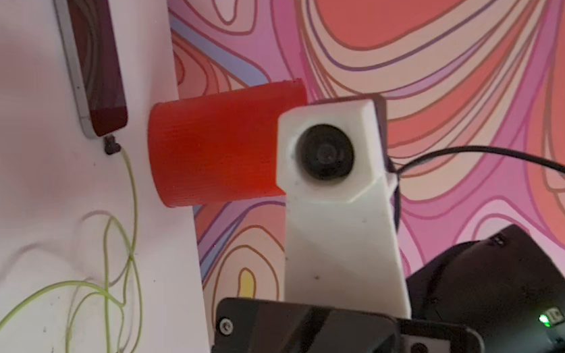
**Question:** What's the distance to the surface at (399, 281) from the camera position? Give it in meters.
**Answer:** 0.194 m.

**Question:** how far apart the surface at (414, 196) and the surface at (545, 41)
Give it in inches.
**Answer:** 8.2 in.

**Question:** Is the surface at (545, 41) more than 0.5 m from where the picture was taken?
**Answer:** Yes.

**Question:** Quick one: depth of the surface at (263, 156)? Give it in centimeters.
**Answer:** 42.2 cm.

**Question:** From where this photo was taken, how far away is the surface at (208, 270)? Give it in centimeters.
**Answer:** 62.5 cm.

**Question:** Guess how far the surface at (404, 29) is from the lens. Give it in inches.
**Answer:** 23.5 in.

